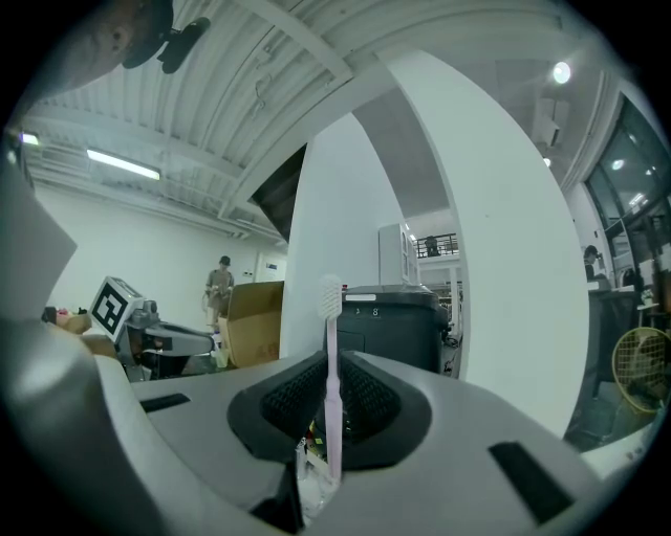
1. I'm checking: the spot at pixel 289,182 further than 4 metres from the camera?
Nope.
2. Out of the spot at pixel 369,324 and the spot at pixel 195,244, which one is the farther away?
spot at pixel 195,244
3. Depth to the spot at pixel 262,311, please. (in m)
0.94
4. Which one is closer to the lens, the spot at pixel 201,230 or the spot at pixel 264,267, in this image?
spot at pixel 201,230
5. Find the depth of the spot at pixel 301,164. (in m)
1.60
